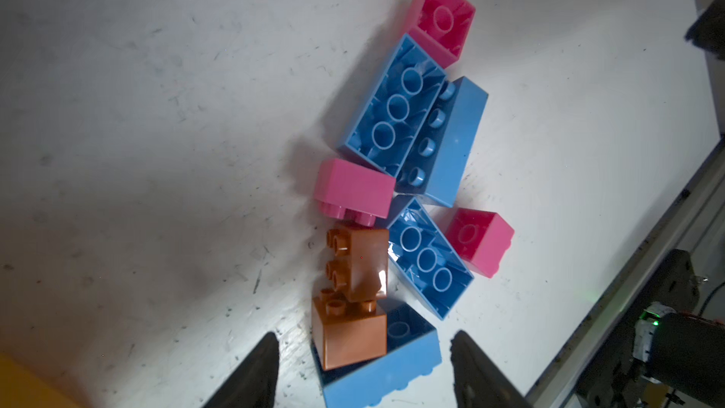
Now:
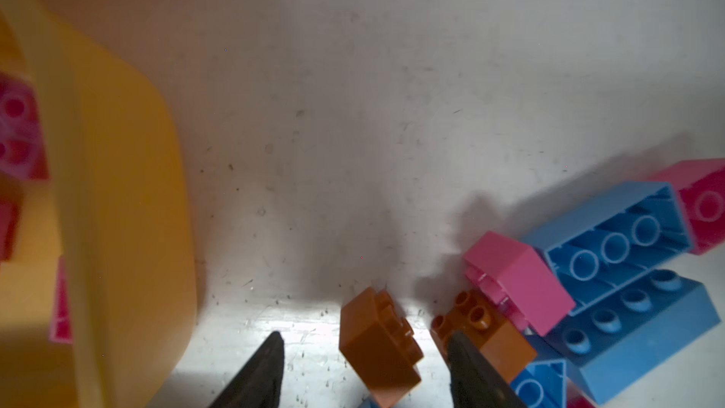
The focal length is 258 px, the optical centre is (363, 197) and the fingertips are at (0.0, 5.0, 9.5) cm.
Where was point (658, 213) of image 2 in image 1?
[413, 57]
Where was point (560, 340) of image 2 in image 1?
[409, 186]
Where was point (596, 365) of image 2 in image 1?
[432, 183]
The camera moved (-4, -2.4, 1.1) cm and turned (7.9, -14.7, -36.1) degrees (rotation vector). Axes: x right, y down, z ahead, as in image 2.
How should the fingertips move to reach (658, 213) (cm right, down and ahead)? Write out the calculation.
Match in image 1: (413, 57)
Lens distortion: small, but non-square pixels can throw off triangulation
Depth ≈ 11.9 cm
Right of the camera = (x - centre x) × depth / focal length = (658 - 363) × 11.9 / 258 = 13.6 cm
Down from the camera = (y - centre y) × depth / focal length = (213 - 197) × 11.9 / 258 = 0.7 cm
Offset = (right, down, depth) - fingertips = (13.6, 0.7, 11.9) - (0.0, 5.0, 9.5) = (13.6, -4.3, 2.4) cm
Would the fingertips close on that exact spot? no
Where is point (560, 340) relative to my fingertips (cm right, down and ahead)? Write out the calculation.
Match in image 1: (409, 186)
Lens distortion: small
Corrected for the turn = (409, 186) rotated by (-7.9, 14.7, 36.1) degrees = (465, 274)
Disparity in x = 465 - 560 = -95 px
Pixels from centre = 465 - 363 = 102 px
Depth = (focal length × move right - pixels from centre × move ahead) / disparity = (258 × (-4) - 102 × 1.1) / (-95) = (-1032 - 112.2) / (-95) = -1144.2 / (-95) = 12.0 cm
Right of the camera ≈ 9.2 cm
Down from the camera ≈ 6.3 cm
Offset = (right, down, depth) - fingertips = (9.2, 6.3, 12.0) - (0.0, 5.0, 9.5) = (9.2, 1.3, 2.5) cm
Would the fingertips close on that exact spot? no
